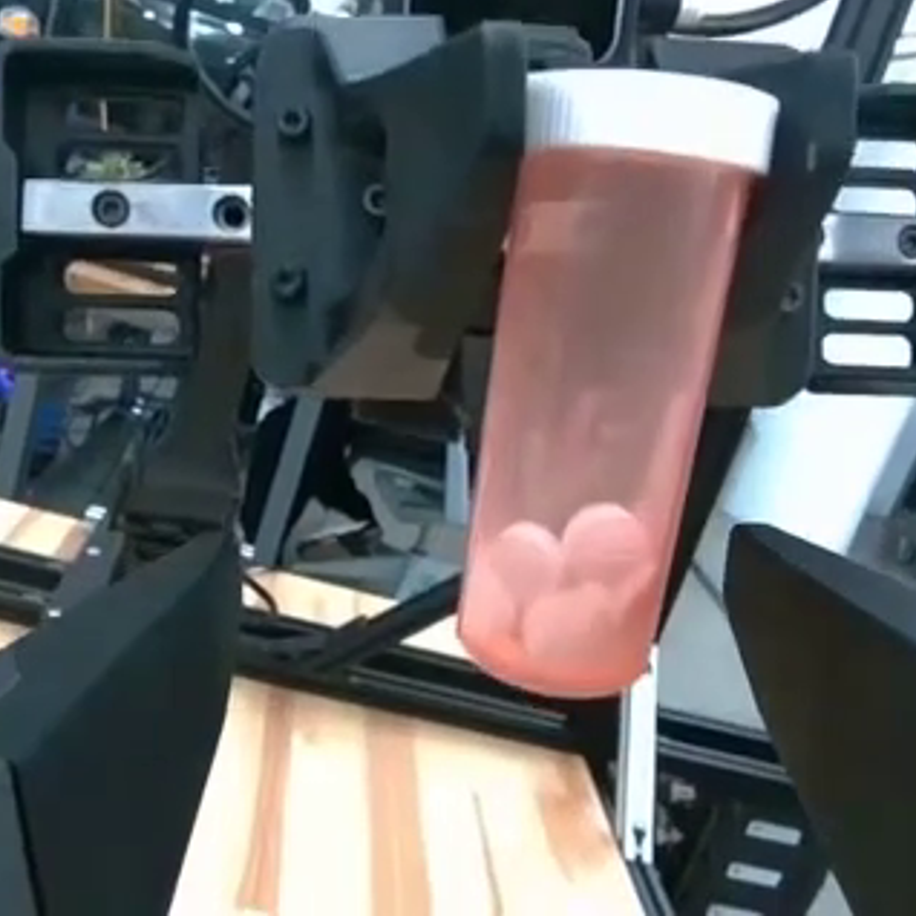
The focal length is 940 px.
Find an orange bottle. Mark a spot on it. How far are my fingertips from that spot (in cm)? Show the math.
Where the fingertips would meet: at (479, 569), depth ≈ 11.0 cm
Orange bottle: at (649, 142), depth ≈ 8.5 cm
Forward = object depth - fingertip depth = 8.5 - 11.0 = -2.5 cm
Right of the fingertips ≈ 1.3 cm
Down from the fingertips ≈ -4.3 cm
Straight-line distance = √(forward² + right² + down²) = √((-2.5)² + 1.3² + (-4.3)²) = 5.1 cm
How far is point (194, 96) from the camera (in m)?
0.171
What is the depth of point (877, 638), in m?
0.077
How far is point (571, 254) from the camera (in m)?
0.090
